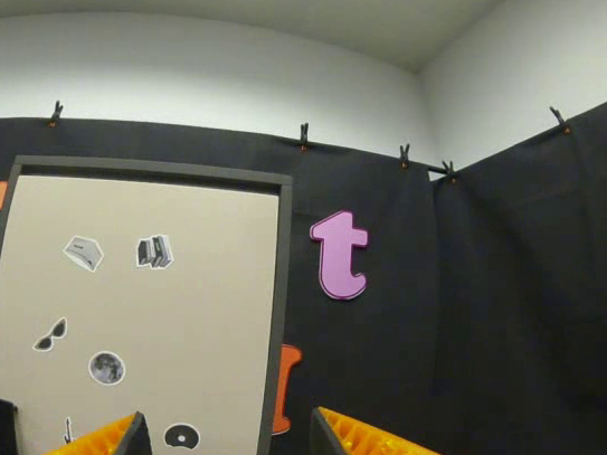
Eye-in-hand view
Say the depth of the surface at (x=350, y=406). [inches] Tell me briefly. In this image, the depth of the surface at (x=350, y=406) is roughly 43.4 inches.
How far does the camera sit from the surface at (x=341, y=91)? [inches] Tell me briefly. The estimated depth of the surface at (x=341, y=91) from the camera is 81.4 inches.
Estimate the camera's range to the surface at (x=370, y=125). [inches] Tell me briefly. The surface at (x=370, y=125) appears at a camera distance of 80.8 inches.
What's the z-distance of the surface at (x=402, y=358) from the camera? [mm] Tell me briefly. The estimated depth of the surface at (x=402, y=358) from the camera is 1215 millimetres.
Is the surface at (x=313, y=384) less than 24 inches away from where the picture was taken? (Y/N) N
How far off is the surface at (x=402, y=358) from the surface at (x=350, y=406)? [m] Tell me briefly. Taking depth into account, the surface at (x=350, y=406) and the surface at (x=402, y=358) are 0.277 metres apart.
